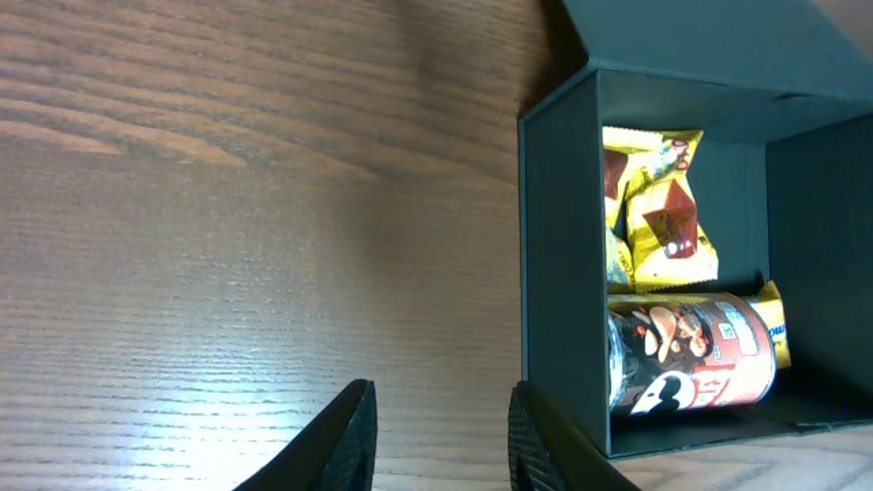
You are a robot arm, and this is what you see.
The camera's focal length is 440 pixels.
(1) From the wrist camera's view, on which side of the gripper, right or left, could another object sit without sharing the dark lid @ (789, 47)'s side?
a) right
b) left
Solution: b
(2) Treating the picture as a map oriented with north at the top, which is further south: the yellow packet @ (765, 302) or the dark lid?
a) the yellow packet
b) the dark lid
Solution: a
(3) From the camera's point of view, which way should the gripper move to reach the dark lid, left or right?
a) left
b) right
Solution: b
